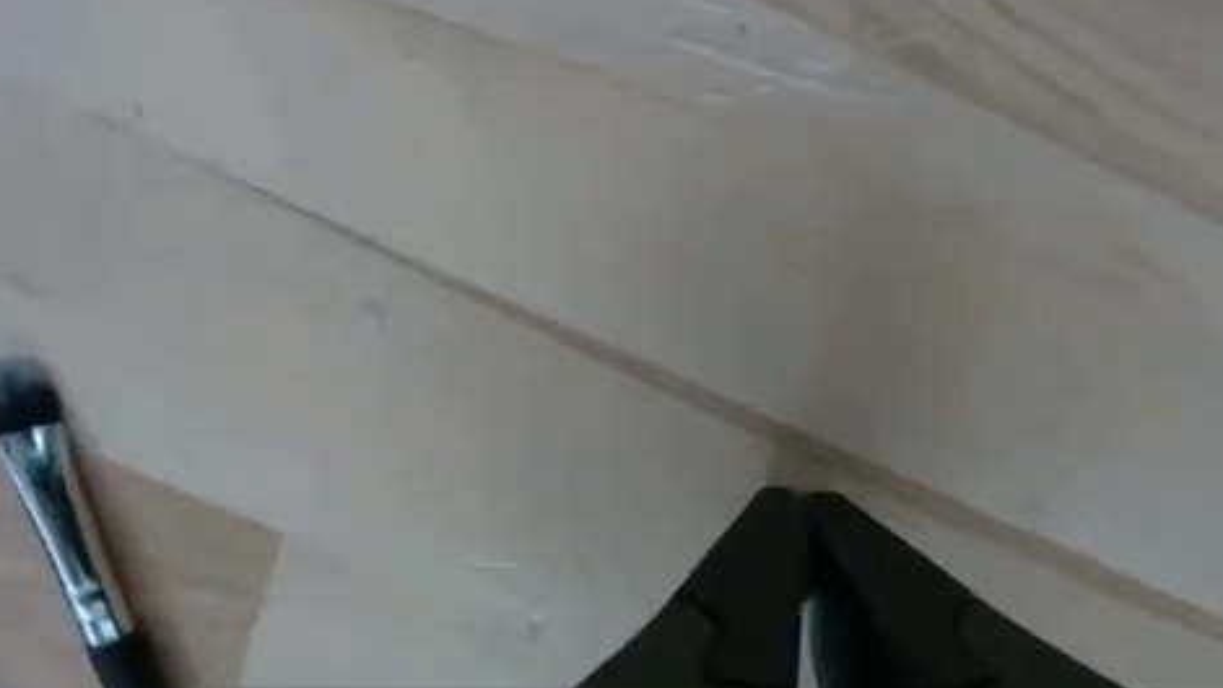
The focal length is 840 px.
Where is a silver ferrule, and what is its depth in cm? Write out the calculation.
Position in the image: (35, 453)
Opposite edges: (28, 432), (102, 646)
Size in pixels = sqrt((102 - 28)^2 + (646 - 432)^2) = 226 px
Physical size: about 3.0 cm
Depth = focal length * physical size / size in pixels = 840 * 3.0 / 226 = 11.2 cm
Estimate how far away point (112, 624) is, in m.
0.11
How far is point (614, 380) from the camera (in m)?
0.10
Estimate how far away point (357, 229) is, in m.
0.09
